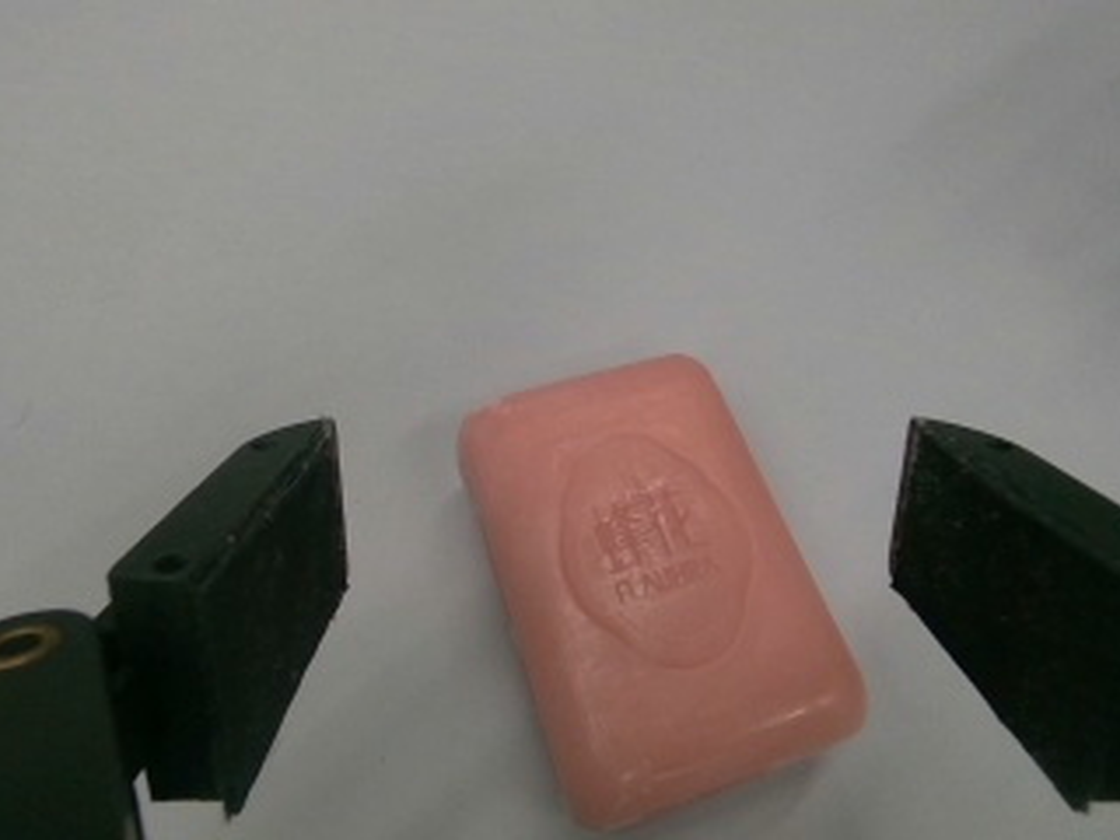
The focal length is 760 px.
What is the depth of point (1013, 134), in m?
0.225
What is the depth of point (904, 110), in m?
0.229
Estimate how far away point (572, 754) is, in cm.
12.0
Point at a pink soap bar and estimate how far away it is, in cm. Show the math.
Location: (694, 687)
Edge pixels: (576, 379), (729, 781)
Apparent span = √((729 - 576)² + (781 - 379)²) = 430 px
Physical span ≈ 7.4 cm
Depth = focal length · physical span / apparent span = 760 · 7.4 / 430 = 13.1 cm
